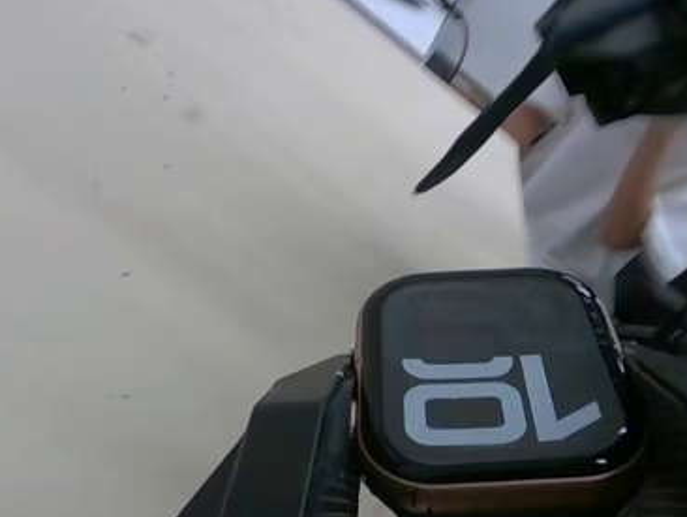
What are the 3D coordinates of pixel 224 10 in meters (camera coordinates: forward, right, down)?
(0.435, -0.066, -0.139)

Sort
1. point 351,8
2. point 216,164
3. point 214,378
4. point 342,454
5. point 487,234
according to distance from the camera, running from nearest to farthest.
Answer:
point 342,454
point 214,378
point 216,164
point 487,234
point 351,8

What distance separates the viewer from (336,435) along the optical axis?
0.270ft

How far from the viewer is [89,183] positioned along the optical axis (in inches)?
9.68

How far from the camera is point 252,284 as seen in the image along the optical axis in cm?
25.4

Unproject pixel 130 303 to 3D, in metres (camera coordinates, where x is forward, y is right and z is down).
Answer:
(0.216, -0.060, 0.013)

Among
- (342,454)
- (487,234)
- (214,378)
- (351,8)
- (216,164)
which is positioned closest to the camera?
(342,454)

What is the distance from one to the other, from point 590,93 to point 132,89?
18.0cm

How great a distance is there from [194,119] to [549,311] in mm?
242

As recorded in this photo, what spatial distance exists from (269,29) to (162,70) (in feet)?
0.465

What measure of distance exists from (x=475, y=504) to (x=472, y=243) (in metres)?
0.327

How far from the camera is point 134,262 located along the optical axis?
0.229 meters

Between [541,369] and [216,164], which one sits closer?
[541,369]

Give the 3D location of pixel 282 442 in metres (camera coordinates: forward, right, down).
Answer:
(0.074, -0.006, 0.019)

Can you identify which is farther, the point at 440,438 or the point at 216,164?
the point at 216,164

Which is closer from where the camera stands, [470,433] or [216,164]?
[470,433]

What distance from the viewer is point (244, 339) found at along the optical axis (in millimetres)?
231

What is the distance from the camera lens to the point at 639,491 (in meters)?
0.084

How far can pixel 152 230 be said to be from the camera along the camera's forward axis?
24.6 centimetres

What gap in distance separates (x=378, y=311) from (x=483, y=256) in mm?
300

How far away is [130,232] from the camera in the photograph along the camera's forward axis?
0.786 feet

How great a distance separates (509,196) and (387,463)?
17.74 inches

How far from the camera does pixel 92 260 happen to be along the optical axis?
22.1 centimetres
